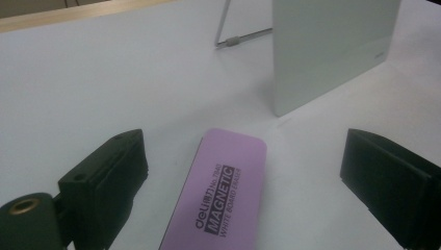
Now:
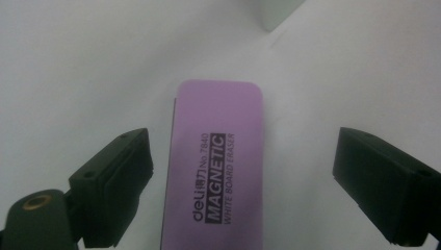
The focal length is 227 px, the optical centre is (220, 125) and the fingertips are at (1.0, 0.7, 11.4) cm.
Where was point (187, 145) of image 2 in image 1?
[203, 169]
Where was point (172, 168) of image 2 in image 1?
[187, 182]
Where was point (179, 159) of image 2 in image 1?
[194, 178]
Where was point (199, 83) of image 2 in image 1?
[221, 131]
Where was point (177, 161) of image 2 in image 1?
[192, 179]
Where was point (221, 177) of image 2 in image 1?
[224, 198]
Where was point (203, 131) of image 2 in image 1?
[218, 162]
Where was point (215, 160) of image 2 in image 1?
[222, 185]
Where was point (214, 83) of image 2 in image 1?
[232, 133]
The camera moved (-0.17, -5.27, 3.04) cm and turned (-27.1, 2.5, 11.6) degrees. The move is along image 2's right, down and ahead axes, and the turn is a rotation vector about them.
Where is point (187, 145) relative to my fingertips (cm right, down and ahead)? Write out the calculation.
In image 1: (203, 169)
Lens distortion: small
Without the rotation = (203, 169) rotated by (27.1, -2.5, -11.6) degrees = (191, 64)
Parallax in y = 64 - 145 = -81 px
Pixels from centre = 64 - 125 = -61 px
Depth = (focal length * move down - pixels from centre * move ahead) / parallax = (227 * (-5.27) - (-61) * 3.04) / (-81) = (-1196.29 - (-185.44)) / (-81) = -1010.85 / (-81) = 12.5 cm
Right of the camera = (x - centre x) * depth / focal length = (187 - 220) * 12.5 / 227 = -1.8 cm
Down from the camera = (y - centre y) * depth / focal length = (145 - 125) * 12.5 / 227 = 1.1 cm
Offset = (right, down, depth) - fingertips = (-1.8, 1.1, 12.5) - (1.0, 0.7, 11.4) = (-2.8, 0.4, 1.1) cm
If I closed now, would that point be between the fingertips? maybe
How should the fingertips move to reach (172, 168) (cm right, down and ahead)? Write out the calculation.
In image 1: (187, 182)
Lens distortion: small
Without the rotation = (187, 182) rotated by (27.1, -2.5, -11.6) degrees = (178, 80)
Parallax in y = 80 - 168 = -88 px
Pixels from centre = 80 - 125 = -45 px
Depth = (focal length * move down - pixels from centre * move ahead) / parallax = (227 * (-5.27) - (-45) * 3.04) / (-88) = (-1196.29 - (-136.8)) / (-88) = -1059.49 / (-88) = 12.0 cm
Right of the camera = (x - centre x) * depth / focal length = (172 - 220) * 12.0 / 227 = -2.5 cm
Down from the camera = (y - centre y) * depth / focal length = (168 - 125) * 12.0 / 227 = 2.3 cm
Offset = (right, down, depth) - fingertips = (-2.5, 2.3, 12.0) - (1.0, 0.7, 11.4) = (-3.5, 1.6, 0.6) cm
If I closed now, would that point be between the fingertips? maybe
